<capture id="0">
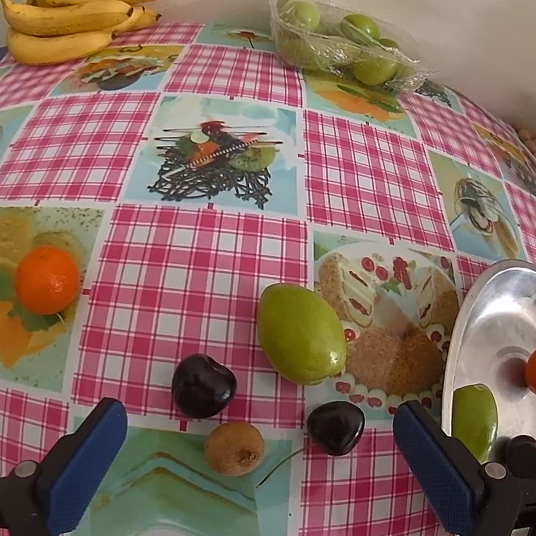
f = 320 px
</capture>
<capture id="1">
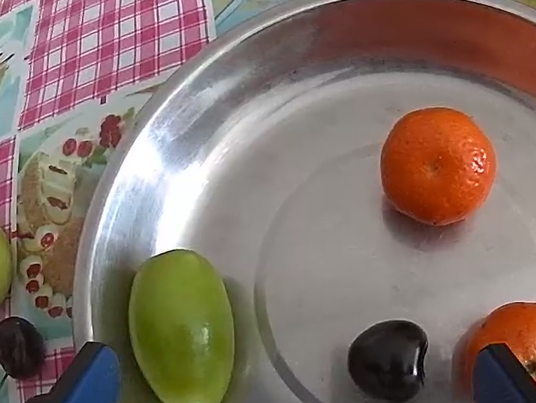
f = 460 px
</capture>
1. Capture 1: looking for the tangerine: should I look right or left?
Right.
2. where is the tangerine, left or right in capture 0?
Left.
